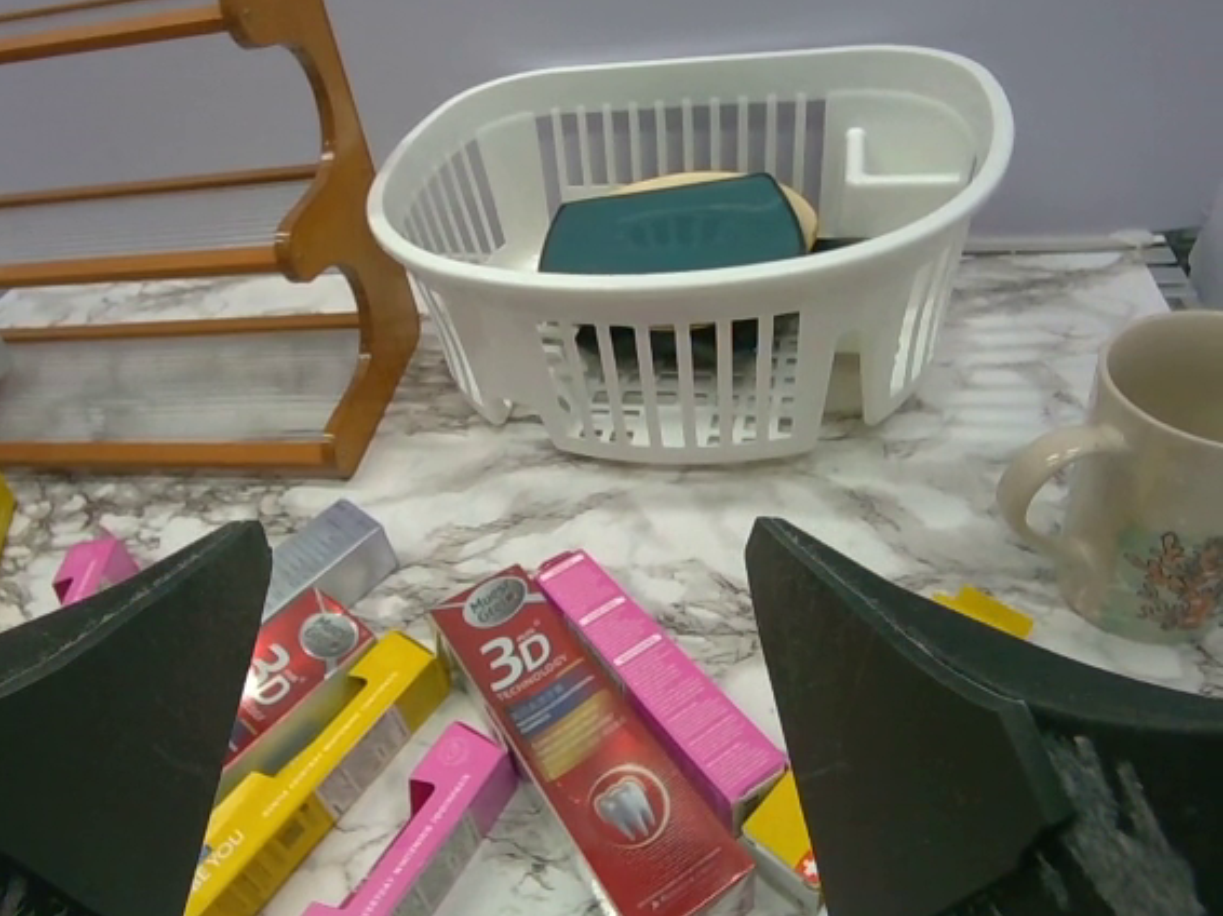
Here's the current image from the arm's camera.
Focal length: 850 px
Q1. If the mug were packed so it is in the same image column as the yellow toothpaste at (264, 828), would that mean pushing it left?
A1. yes

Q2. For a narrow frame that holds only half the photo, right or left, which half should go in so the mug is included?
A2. right

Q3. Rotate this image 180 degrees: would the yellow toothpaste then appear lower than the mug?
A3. no

